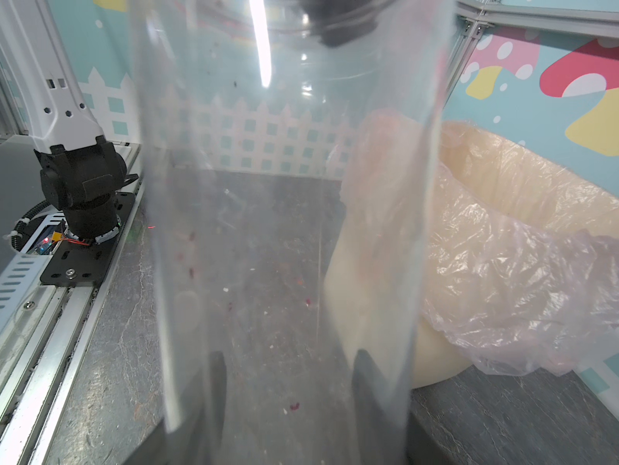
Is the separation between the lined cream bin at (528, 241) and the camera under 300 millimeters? yes
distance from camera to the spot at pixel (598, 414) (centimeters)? 41.3 centimeters
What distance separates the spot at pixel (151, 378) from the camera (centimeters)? 28.3 centimeters
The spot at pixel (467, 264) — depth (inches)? 6.8 inches
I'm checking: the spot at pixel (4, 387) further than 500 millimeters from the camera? no
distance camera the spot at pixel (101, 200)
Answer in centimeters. 34.5 centimeters
